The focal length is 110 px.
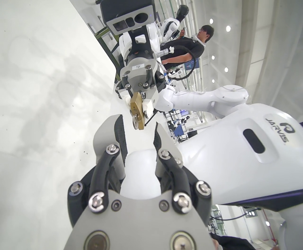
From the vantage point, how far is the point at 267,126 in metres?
0.253

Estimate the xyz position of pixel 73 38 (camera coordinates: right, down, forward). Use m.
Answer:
(-0.242, -0.303, 0.369)

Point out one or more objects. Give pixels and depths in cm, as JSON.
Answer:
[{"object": "key", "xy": [135, 123], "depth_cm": 15.3}, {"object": "brass padlock", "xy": [138, 110], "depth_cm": 14.7}]

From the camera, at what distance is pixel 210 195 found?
0.217ft

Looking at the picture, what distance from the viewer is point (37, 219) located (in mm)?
157

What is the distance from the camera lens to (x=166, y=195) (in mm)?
63

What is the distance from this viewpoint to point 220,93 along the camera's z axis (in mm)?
451

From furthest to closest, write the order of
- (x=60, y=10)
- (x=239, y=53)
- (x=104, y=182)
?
1. (x=239, y=53)
2. (x=60, y=10)
3. (x=104, y=182)

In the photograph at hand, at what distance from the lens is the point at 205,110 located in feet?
1.712

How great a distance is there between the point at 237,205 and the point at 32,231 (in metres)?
0.458

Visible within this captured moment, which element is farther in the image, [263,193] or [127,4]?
[263,193]

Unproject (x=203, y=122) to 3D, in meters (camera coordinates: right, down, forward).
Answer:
(2.992, -0.211, 5.570)

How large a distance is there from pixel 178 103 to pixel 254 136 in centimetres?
32.3

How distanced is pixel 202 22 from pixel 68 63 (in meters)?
6.335

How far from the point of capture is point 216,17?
3.935m

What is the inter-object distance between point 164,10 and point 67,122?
6.294 m

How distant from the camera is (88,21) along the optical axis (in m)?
1.789

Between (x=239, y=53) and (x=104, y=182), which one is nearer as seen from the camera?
(x=104, y=182)
